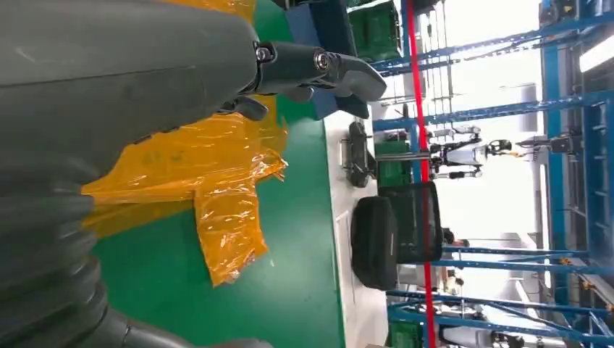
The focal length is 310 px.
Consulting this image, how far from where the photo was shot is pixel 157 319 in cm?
30.2

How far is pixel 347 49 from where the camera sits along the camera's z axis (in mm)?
569

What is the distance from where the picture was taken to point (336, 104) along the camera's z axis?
27.24 inches
